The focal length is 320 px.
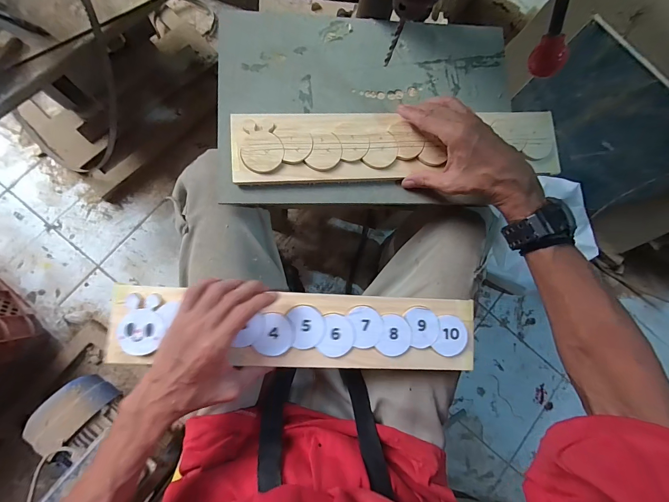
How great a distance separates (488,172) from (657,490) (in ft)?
0.88

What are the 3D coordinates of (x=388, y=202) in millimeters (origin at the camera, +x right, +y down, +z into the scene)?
(64, -57, 378)

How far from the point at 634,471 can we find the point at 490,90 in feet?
1.35

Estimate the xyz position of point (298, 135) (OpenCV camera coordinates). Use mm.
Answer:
(-41, -132, 366)

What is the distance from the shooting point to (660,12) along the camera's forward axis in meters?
0.59

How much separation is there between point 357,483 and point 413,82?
1.551 ft

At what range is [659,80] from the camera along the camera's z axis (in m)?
0.61

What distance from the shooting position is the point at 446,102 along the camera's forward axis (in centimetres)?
36.4

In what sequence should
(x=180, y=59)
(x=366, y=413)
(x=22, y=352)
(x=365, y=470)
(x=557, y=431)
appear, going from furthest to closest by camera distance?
(x=180, y=59) > (x=22, y=352) > (x=366, y=413) > (x=365, y=470) > (x=557, y=431)

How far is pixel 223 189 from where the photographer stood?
0.37 metres

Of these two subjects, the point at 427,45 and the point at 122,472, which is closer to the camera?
the point at 122,472

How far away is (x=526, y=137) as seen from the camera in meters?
0.40

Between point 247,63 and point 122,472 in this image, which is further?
point 247,63

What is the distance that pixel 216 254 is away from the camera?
1.247ft

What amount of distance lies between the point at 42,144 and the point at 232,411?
901 millimetres

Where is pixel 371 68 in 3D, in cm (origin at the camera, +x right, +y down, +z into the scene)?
(4.7, -23.0, 40.6)

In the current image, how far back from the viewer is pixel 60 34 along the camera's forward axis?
0.52 m

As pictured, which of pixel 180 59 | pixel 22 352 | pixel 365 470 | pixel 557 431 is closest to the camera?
pixel 557 431

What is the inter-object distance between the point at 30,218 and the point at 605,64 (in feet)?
4.47

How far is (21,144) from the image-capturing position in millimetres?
827

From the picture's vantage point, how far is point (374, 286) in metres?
0.49

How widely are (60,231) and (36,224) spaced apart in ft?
0.21

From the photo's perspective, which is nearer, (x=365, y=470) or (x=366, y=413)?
(x=365, y=470)
